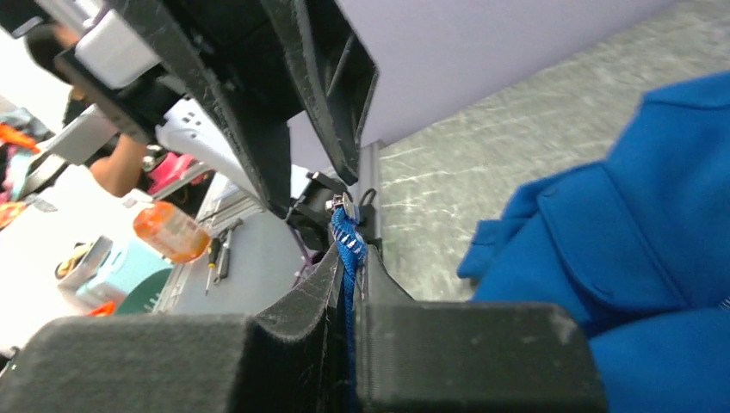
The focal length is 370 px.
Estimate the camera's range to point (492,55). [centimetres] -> 66.8 cm
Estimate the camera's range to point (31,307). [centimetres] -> 215.2 cm
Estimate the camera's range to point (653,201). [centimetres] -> 33.0 cm
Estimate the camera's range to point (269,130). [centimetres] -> 18.9 cm
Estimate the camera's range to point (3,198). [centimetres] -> 228.0 cm
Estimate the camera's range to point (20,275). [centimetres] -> 216.4 cm
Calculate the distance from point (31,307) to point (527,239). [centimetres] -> 283.6 cm
